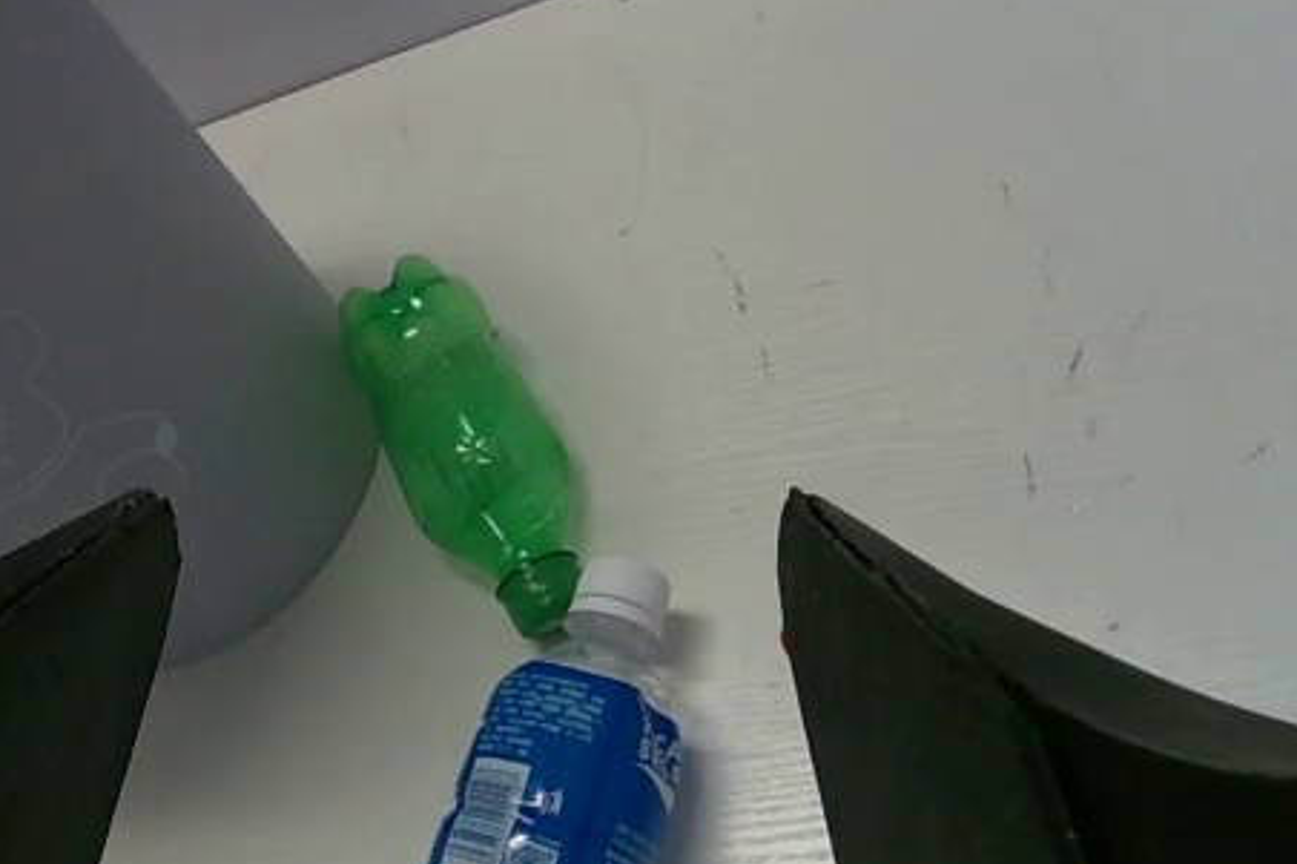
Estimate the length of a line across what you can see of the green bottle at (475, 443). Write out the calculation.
Real span: about 6.1 cm
Endpoints: (403, 486), (539, 407)
Span in pixels = sqrt((539 - 403)^2 + (486 - 407)^2) = 157 px
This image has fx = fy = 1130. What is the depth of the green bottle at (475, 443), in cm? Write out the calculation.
Distance = focal length * real span / span in pixels = 1130 * 6.1 / 157 = 43.9 cm
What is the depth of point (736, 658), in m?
0.373
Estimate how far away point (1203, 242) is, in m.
0.376
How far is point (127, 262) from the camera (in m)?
0.359
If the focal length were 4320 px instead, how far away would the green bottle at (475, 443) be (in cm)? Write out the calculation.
Distance = focal length * real span / span in pixels = 4320 * 6.1 / 157 = 167.8 cm
